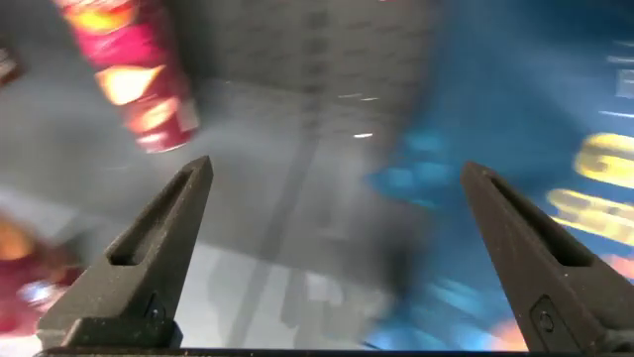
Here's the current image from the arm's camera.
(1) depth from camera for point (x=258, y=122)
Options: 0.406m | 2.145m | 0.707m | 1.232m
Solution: 0.406m
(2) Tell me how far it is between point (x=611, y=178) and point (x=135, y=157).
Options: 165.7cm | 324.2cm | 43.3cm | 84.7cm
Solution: 43.3cm
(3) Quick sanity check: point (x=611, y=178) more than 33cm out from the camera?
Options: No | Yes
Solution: No
